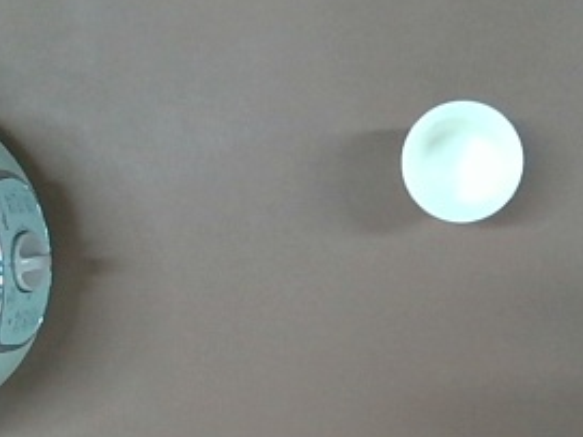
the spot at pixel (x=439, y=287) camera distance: 62.0 centimeters
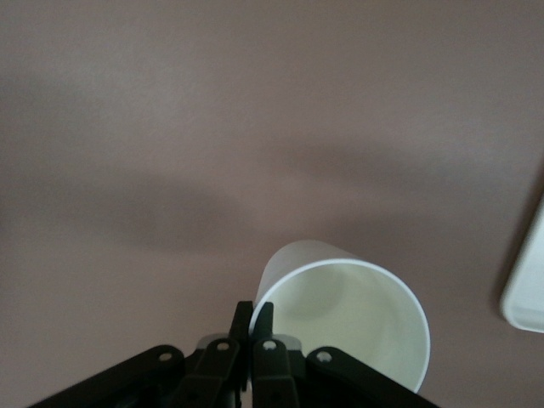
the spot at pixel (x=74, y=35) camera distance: 28.1 centimeters
